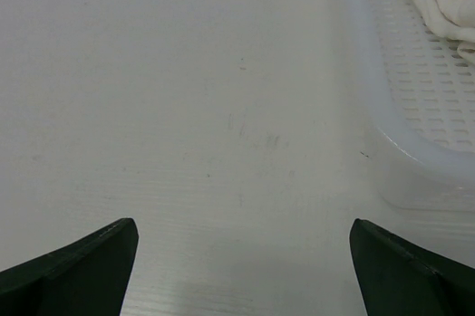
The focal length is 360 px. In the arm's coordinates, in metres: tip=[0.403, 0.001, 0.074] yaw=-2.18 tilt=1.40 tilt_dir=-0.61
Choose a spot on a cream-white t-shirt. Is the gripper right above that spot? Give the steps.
Cream-white t-shirt: pixel (470, 5)
Going straight down, the gripper lands at: (244, 274)
Offset right in the image ≈ 0.179 m
Offset up in the image ≈ 0.199 m
Image right, in the arm's axes = (cos(yaw), sin(yaw)) = (cos(-2.18), sin(-2.18)) = (-0.572, -0.820)
Image up, in the arm's axes = (-sin(yaw), cos(yaw)) = (0.820, -0.572)
Move = offset right × image right + offset up × image up = 0.179 × (-0.572, -0.820) + 0.199 × (0.820, -0.572) = (0.061, -0.261) m
Target = tip + move = (0.403, 0.001) + (0.061, -0.261) = (0.464, -0.260) m
Distance to move = √(0.061² + (-0.261)²) = 0.268 m
Lined up (within 0.02 m)? 0.268 ≥ 0.02, so no
